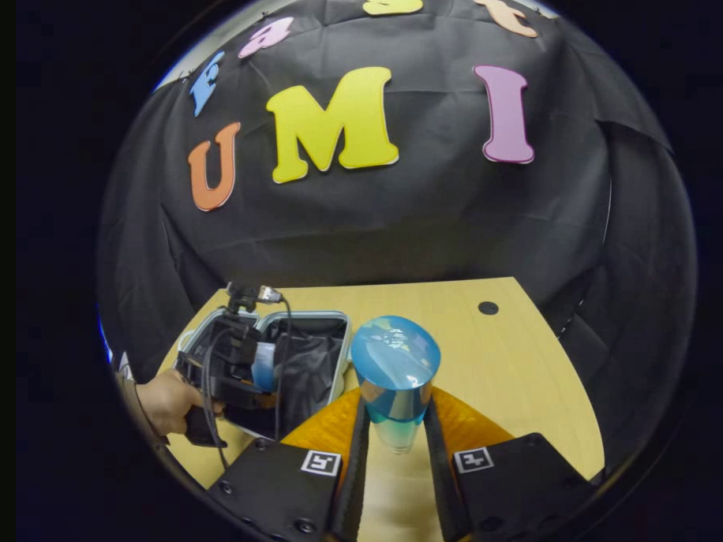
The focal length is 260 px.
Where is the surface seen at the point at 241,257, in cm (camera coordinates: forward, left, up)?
(88.0, 43.7, 6.4)

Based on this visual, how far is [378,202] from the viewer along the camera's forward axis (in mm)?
696

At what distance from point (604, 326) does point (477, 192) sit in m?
0.746

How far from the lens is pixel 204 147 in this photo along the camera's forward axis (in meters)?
0.719

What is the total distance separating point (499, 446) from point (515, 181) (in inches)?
29.79

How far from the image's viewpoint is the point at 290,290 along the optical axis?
86.0 cm

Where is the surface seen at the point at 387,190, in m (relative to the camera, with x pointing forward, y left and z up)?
(0.676, -0.068, 0.251)

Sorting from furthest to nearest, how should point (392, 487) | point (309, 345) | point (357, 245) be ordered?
1. point (357, 245)
2. point (309, 345)
3. point (392, 487)

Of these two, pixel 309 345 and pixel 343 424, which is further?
pixel 309 345

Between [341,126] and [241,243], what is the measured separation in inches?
21.53

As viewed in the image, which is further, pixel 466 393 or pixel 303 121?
pixel 303 121

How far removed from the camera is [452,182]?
0.633 meters

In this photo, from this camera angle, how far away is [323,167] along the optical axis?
67.7 centimetres

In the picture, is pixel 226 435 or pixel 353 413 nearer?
pixel 353 413

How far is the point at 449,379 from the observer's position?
0.436 meters

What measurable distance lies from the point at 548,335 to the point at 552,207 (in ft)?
1.448

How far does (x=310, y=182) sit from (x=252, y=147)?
26.0 centimetres

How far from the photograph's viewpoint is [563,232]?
2.110 feet

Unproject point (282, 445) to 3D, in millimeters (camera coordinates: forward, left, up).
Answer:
(65, 29, -64)

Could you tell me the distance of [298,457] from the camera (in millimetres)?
59

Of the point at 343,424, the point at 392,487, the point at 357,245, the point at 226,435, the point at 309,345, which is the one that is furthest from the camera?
the point at 357,245

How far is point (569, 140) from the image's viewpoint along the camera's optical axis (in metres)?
0.499

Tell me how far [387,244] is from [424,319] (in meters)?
0.278
